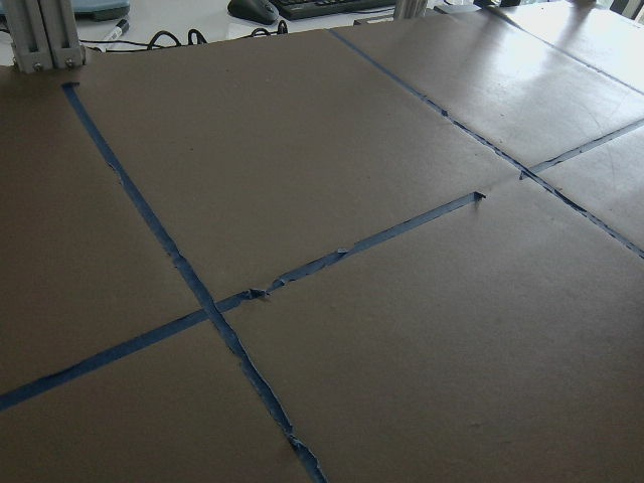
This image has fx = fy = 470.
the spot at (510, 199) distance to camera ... 49.2cm
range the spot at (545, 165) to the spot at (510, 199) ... 10.0cm
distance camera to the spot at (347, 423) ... 29.5cm
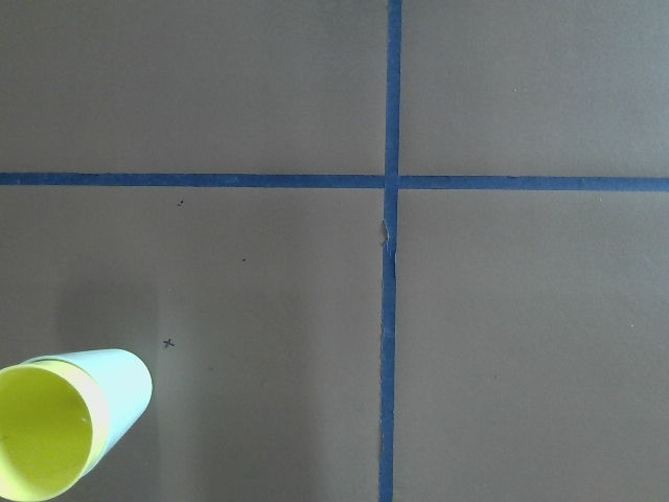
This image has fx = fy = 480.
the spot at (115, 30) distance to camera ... 36.9cm
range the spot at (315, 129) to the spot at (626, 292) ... 25.7cm
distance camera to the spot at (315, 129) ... 36.1cm
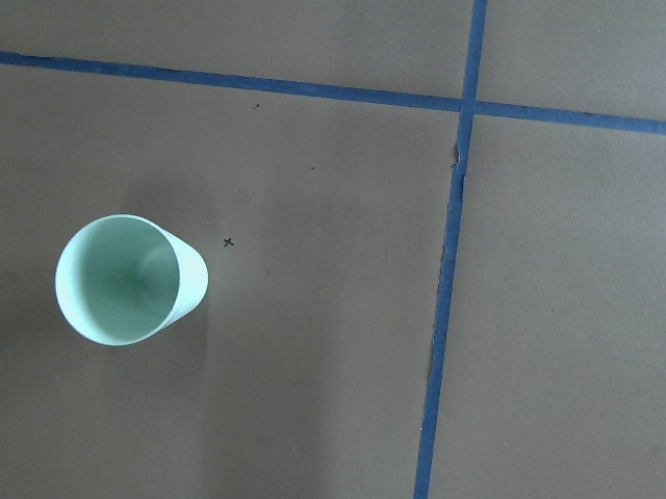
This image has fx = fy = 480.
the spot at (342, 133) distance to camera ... 36.3cm
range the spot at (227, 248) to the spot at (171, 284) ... 4.9cm
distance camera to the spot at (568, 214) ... 35.2cm
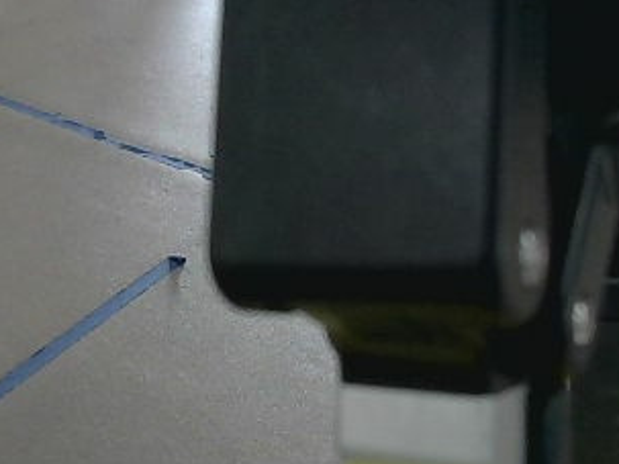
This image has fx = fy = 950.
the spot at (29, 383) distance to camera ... 45.3cm
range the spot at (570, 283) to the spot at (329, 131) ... 3.5cm
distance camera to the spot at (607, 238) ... 12.2cm
